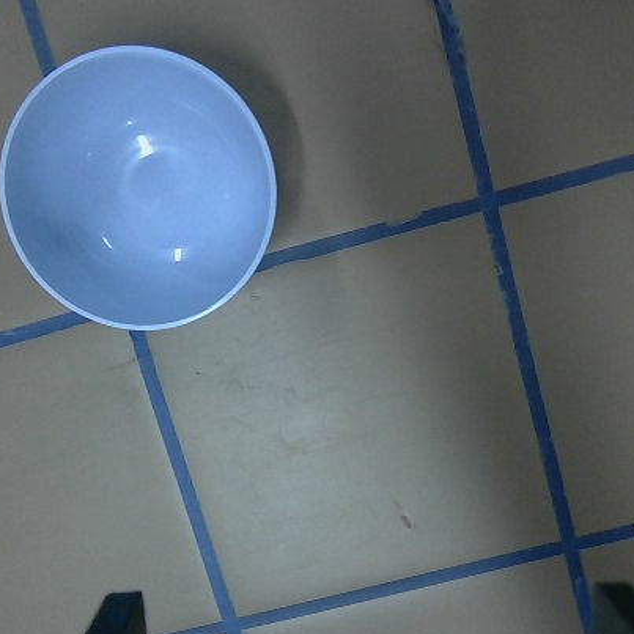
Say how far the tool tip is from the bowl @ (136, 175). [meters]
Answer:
0.353m
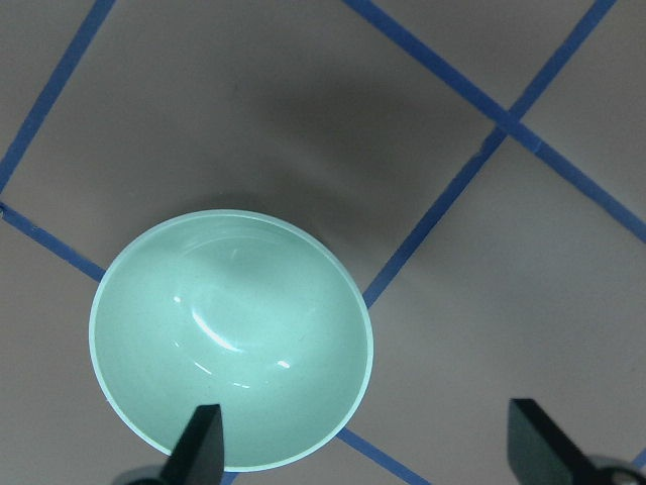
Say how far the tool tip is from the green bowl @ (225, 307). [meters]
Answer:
0.156m
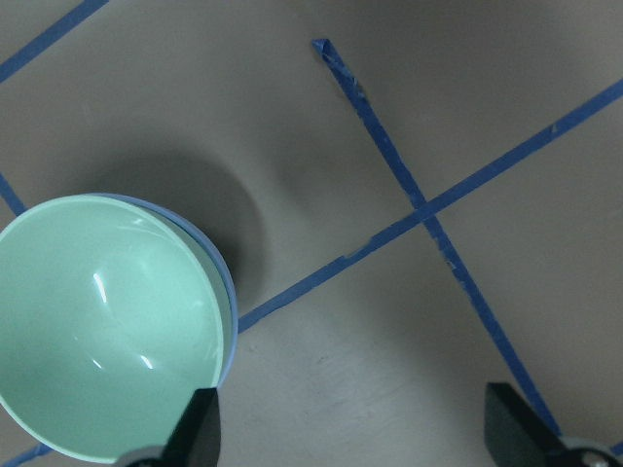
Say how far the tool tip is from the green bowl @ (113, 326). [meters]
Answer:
0.223m
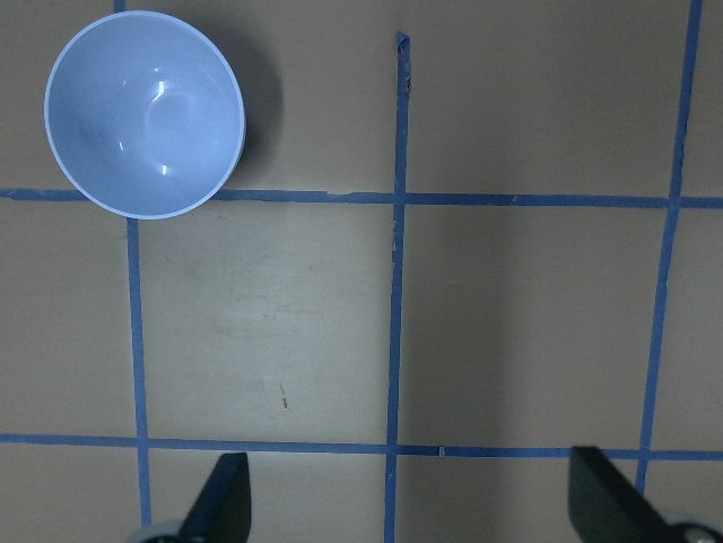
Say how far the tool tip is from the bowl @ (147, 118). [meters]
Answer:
0.398m
